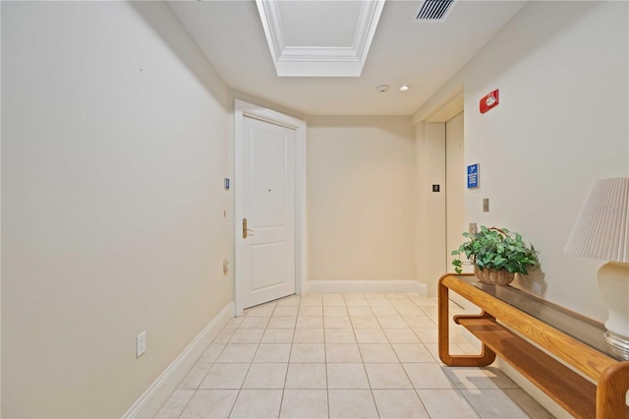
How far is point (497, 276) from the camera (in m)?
1.586
